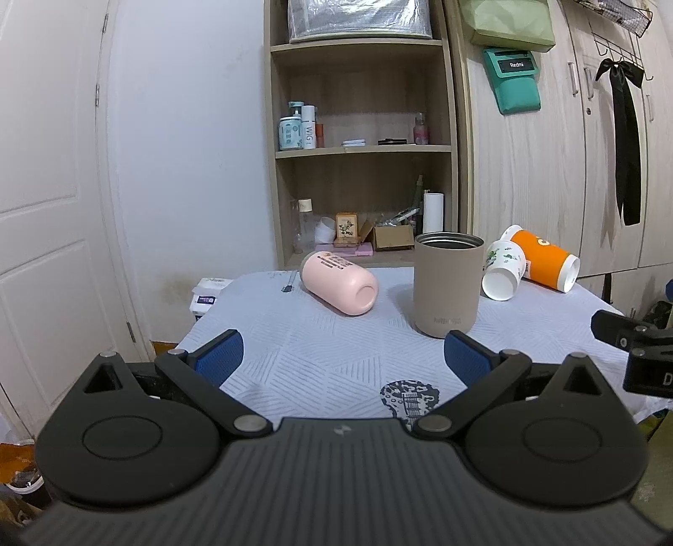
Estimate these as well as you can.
**Under 20 cm from the camera, the spot at (x=341, y=333)?**
No

**So how far away from us is the pink cup in this picture? Report lengths in cm. Digits only.**
37.8

**Does this frame include the white striped cloth?**
Yes

**The spot at (x=561, y=349) is how far from the camera? Report lengths in cm. Digits only.**
27.2

**From the camera, how far is the white leaf-print cup? Report lengths in cm. Digits only.**
38.9

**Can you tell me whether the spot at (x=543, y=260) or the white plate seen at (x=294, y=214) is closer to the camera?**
Not visible

